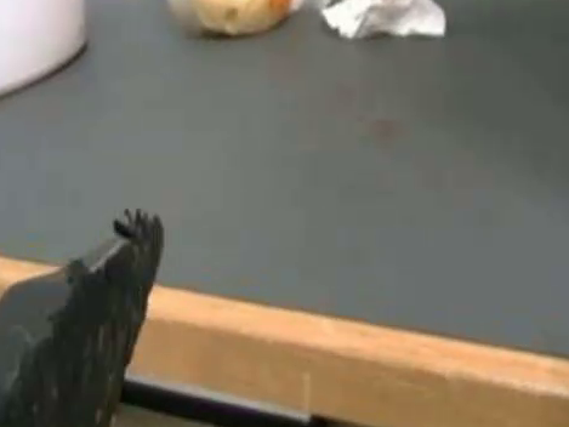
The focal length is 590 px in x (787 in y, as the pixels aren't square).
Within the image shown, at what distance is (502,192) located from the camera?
0.242 m

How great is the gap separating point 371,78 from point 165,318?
0.193m

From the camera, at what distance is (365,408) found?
0.610ft

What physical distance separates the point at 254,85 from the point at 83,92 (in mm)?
110

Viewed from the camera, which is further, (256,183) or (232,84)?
(232,84)

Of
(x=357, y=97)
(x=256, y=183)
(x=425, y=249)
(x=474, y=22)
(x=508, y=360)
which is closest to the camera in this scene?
(x=508, y=360)

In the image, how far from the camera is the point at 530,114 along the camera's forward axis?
29.6 centimetres

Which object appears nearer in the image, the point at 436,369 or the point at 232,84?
the point at 436,369

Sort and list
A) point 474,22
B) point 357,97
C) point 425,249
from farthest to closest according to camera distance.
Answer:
point 474,22
point 357,97
point 425,249

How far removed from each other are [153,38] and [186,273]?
273 millimetres

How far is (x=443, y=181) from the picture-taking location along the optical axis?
0.256m

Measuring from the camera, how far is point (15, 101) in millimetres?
392

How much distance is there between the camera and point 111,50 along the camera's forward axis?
0.460m

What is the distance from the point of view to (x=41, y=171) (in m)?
0.316

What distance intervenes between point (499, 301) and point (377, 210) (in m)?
0.068

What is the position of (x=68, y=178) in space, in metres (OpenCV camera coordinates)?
(-0.106, -0.013, 0.309)

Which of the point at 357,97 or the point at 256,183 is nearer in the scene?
the point at 256,183

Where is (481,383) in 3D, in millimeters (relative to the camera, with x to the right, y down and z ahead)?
(58, 38, 167)

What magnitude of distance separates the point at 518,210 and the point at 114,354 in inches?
6.81

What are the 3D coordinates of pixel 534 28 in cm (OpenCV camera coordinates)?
(17.5, -9.8, 39.9)

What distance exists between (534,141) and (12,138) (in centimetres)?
28.2

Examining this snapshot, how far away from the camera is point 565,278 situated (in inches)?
7.61

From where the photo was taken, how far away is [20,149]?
0.339 m
